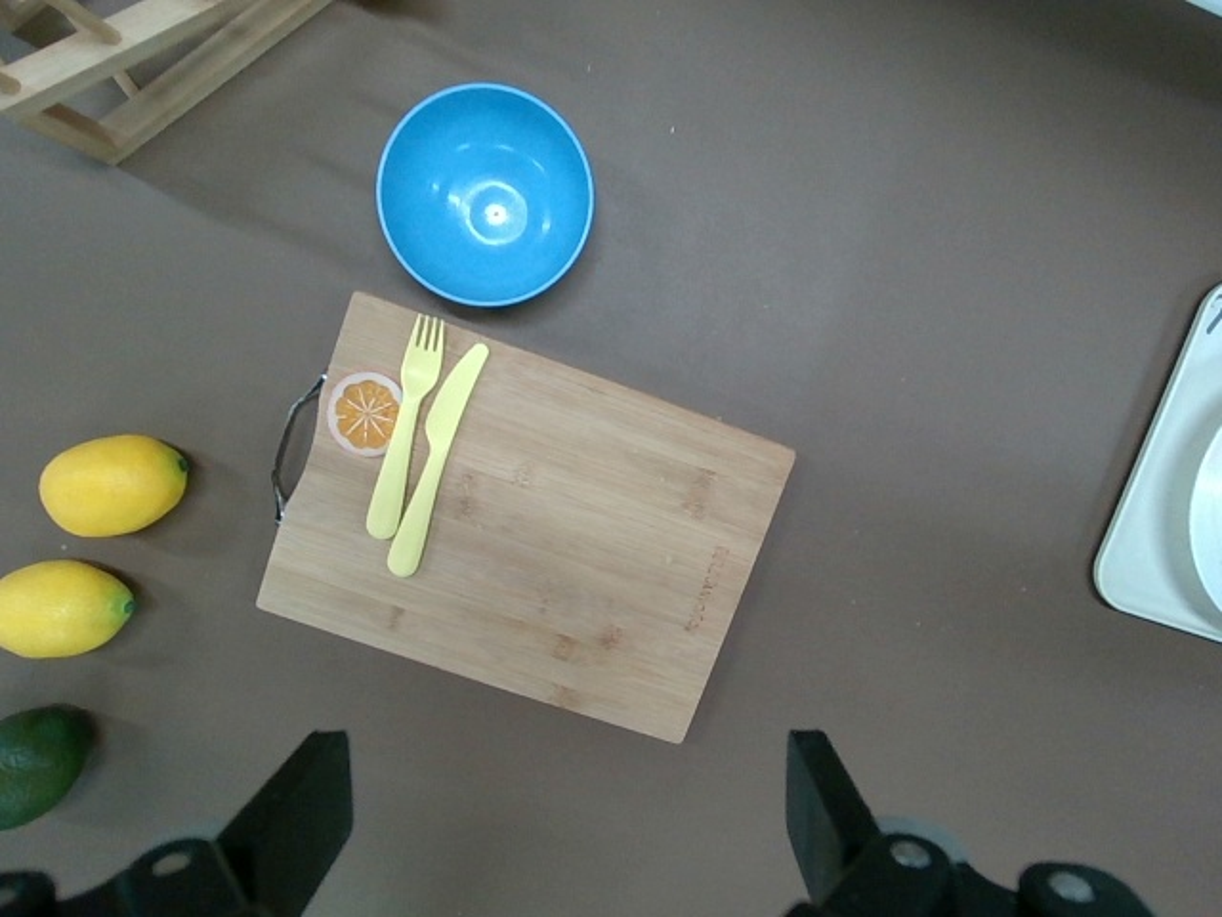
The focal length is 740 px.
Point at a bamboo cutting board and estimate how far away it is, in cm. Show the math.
Pixel: (556, 562)
Edges: (309, 449), (738, 604)
Size in pixels = sqrt((738 - 309)**2 + (604 - 449)**2) = 456 px
Actual size ~ 32.7 cm
Depth = focal length * actual size / size in pixels = 740 * 32.7 / 456 = 53.1 cm
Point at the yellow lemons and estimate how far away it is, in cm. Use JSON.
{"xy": [113, 484], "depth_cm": 47.6}
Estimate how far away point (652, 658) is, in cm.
54.9
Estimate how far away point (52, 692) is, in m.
0.55
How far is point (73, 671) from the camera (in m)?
0.54
